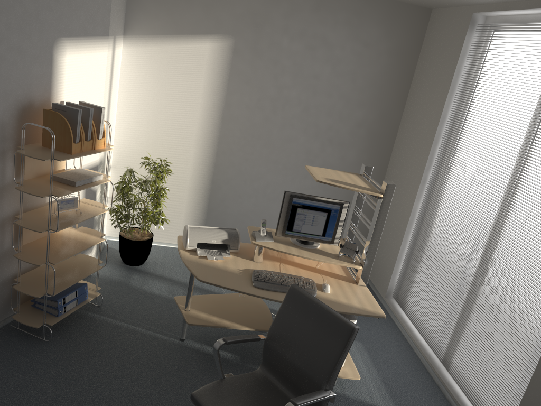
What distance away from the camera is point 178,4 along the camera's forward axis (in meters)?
4.46

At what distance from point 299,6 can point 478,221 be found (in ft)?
8.70

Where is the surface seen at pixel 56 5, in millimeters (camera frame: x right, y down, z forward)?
(-1442, -1328, 3153)

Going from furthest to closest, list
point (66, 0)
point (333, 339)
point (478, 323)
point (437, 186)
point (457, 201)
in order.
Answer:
point (437, 186) > point (457, 201) > point (478, 323) > point (66, 0) > point (333, 339)

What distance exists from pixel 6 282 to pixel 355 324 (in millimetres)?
2566

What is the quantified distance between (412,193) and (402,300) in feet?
3.55

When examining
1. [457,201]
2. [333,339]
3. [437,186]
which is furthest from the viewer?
[437,186]

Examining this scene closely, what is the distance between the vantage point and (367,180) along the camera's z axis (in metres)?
3.84

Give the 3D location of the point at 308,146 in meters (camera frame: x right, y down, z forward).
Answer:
(0.42, -0.62, 5.13)

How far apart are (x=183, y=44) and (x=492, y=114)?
9.48 feet

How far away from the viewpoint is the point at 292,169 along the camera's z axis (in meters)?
5.20

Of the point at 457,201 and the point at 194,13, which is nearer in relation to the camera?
the point at 457,201

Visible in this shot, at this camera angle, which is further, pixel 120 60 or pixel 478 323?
pixel 120 60

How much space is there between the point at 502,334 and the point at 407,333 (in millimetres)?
1215

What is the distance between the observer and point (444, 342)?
13.0ft

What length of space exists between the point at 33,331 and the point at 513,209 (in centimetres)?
363

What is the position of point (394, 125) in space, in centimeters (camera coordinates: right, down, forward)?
(138, -86, 519)

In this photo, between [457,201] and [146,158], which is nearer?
[457,201]

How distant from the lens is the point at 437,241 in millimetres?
4281

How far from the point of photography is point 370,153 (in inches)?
207

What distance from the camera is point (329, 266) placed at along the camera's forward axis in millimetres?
3841

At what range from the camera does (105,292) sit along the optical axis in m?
4.16

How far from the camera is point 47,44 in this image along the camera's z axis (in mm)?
3176
